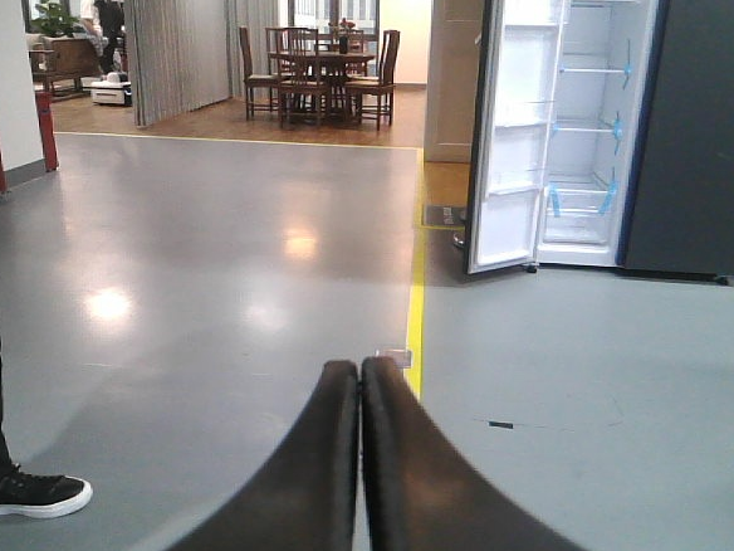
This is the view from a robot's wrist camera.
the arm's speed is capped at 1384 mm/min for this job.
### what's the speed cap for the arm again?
1384 mm/min

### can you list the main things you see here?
open fridge, table, chairs, curtain, shoe

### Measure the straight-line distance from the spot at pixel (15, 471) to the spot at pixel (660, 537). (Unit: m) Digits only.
1.38

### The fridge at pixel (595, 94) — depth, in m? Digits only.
2.99

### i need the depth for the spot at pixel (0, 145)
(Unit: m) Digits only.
3.78

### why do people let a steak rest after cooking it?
resting helps the meat hold on to its juices when you cut it.

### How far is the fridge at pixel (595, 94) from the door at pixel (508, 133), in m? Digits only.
0.83

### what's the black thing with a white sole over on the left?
it's a sneaker on someone's foot.

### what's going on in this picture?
a big room with a shiny grey floor has an open, empty fridge on the right and a wooden dining set in the back.

